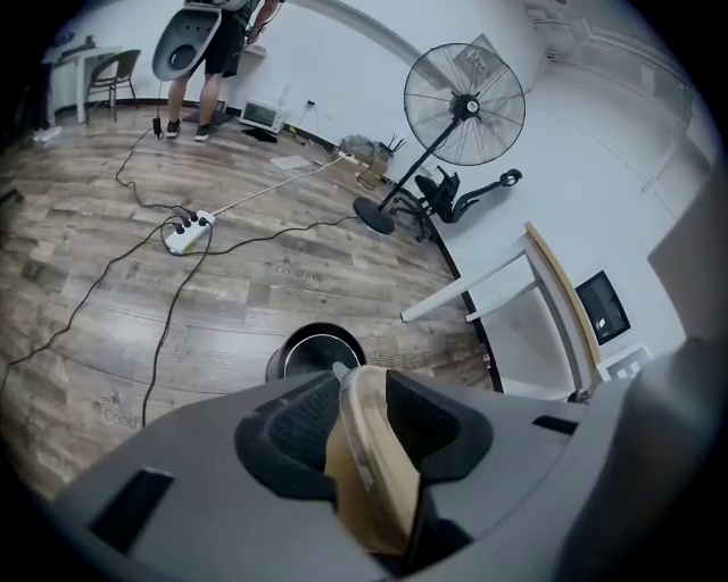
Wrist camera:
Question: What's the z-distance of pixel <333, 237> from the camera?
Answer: 40.4 inches

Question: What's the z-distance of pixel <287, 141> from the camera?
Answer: 54.6 inches

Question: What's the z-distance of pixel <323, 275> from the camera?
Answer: 32.9 inches

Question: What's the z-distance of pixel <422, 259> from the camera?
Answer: 62.6 inches

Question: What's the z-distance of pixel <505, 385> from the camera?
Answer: 47.2 inches

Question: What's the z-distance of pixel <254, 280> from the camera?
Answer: 24.8 inches

